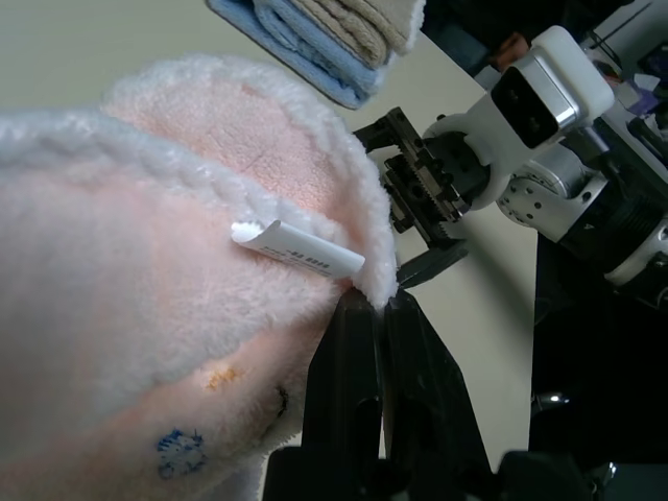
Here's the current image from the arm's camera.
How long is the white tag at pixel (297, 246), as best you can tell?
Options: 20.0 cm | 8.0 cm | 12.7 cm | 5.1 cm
5.1 cm
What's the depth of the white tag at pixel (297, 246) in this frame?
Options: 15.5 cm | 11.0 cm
15.5 cm
